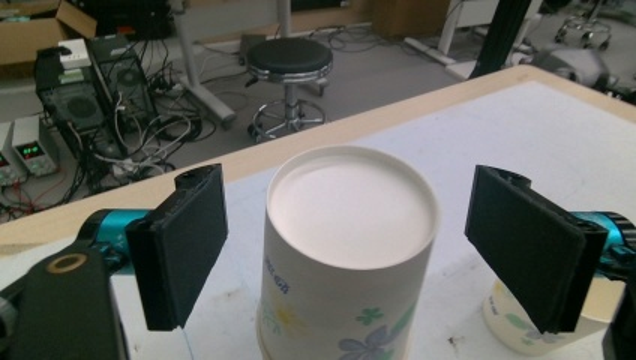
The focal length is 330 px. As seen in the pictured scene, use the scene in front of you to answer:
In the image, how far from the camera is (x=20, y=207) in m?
1.119

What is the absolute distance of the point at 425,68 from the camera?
7.063 feet

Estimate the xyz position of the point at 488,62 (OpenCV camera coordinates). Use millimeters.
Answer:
(695, -481, 1324)

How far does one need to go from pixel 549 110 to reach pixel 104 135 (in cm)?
139.1

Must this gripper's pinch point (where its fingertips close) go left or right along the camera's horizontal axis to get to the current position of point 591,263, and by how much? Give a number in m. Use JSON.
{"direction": "right", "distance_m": 0.045}

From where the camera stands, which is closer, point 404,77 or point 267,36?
point 404,77

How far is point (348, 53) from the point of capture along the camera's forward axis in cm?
229.5

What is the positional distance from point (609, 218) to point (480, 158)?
363 mm

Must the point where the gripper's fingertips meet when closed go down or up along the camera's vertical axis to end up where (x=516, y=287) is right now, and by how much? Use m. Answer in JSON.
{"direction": "down", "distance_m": 0.020}

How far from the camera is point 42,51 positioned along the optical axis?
122.9cm

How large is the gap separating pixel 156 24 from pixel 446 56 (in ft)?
6.609

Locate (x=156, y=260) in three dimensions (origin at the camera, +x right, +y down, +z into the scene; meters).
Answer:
(-0.033, 0.016, 0.066)

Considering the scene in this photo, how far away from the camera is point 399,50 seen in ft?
7.748

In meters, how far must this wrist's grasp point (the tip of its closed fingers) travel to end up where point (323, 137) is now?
0.339

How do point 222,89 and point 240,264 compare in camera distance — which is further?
point 222,89

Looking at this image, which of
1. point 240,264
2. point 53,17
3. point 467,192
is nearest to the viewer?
point 240,264

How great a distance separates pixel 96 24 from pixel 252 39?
3.374 ft

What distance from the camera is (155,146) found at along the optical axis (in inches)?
55.54

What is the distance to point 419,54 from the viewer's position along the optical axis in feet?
7.629

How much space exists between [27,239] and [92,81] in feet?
3.447

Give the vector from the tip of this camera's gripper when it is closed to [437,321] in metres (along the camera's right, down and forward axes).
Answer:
(0.084, 0.104, 0.141)

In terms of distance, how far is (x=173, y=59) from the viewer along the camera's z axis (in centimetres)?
209.3

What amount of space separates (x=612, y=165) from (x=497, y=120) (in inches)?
5.79

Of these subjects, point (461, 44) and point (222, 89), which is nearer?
point (222, 89)

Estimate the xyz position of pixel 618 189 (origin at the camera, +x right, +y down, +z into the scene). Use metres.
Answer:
(0.351, 0.012, 0.378)

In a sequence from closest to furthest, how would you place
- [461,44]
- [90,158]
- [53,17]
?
[90,158] → [53,17] → [461,44]

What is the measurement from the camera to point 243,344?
0.236 m
